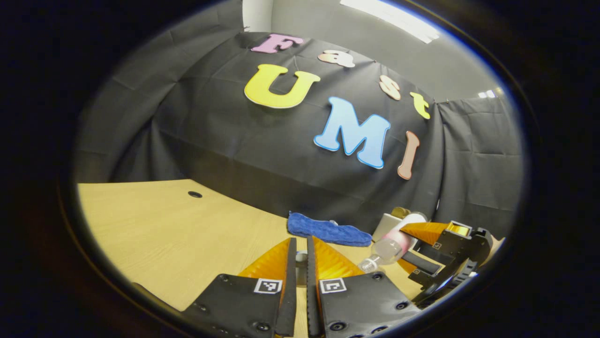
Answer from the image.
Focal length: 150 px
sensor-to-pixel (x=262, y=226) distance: 45.5 cm
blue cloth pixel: (x=328, y=230)
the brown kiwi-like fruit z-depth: not in view
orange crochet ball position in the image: no orange crochet ball in this image
